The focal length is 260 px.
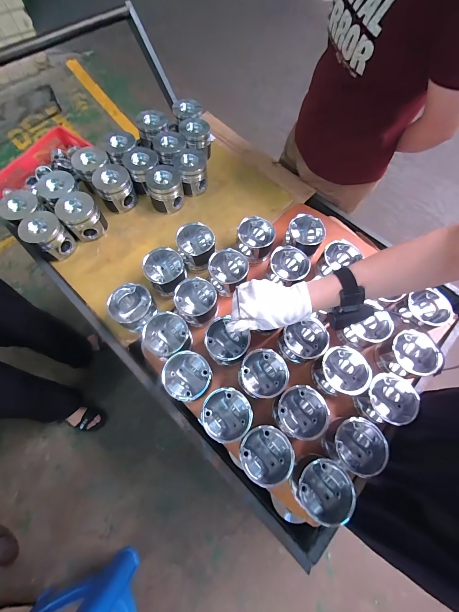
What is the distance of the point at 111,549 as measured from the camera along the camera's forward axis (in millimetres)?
978

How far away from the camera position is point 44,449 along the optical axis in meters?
1.068

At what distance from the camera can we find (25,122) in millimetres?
1670

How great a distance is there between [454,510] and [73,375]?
125.5 centimetres

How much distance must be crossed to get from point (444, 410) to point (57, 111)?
8.009ft

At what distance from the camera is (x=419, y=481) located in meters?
0.441

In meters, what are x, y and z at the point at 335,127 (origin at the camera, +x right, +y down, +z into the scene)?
(0.258, -0.432, 0.632)

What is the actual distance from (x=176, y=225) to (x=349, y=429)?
650 millimetres

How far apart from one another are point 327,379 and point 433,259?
27.9cm

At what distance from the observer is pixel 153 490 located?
1052 mm

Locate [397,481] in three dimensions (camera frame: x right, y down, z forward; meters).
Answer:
(0.328, 0.342, 0.508)

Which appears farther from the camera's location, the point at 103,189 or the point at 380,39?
the point at 103,189

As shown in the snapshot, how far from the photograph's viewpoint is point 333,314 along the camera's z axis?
441 mm

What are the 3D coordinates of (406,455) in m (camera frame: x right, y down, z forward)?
(0.321, 0.270, 0.470)

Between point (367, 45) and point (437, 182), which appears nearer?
point (367, 45)

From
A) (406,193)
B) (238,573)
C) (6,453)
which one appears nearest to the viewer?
(238,573)

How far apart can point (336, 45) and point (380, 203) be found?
1.300m

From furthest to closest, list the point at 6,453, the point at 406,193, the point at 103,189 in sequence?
1. the point at 406,193
2. the point at 6,453
3. the point at 103,189

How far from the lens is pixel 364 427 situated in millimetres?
482

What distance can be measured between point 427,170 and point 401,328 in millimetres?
1640

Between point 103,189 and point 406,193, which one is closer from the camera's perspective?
point 103,189

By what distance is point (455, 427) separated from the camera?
0.384m

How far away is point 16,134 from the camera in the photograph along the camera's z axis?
5.428 feet
